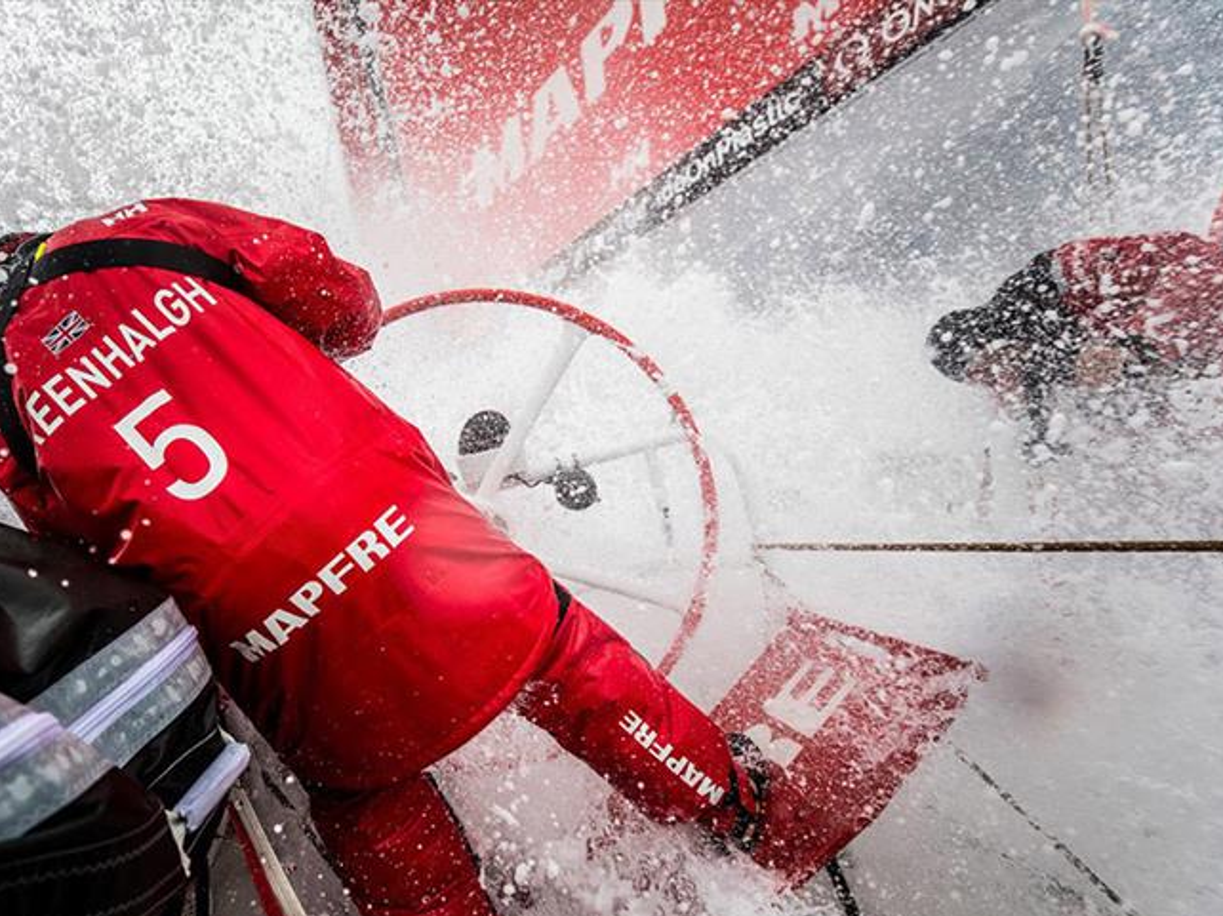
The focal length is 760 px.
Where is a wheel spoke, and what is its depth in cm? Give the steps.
Pixel: (530, 412)
Endpoints: (481, 497), (580, 328)
Size in the image = sqrt((580 - 481)**2 + (497 - 328)**2) = 196 px
True size ~ 41.8 cm
Depth = focal length * true size / size in the image = 760 * 41.8 / 196 = 162.1 cm
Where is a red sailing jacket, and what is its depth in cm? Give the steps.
Pixel: (267, 492)
Endpoints: (50, 240), (473, 732)
Size in the image = sqrt((473 - 50)**2 + (732 - 240)**2) = 649 px
True size ~ 83.2 cm
Depth = focal length * true size / size in the image = 760 * 83.2 / 649 = 97.4 cm
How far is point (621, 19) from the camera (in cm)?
176.0
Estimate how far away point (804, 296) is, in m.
1.952
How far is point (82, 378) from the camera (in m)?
0.912
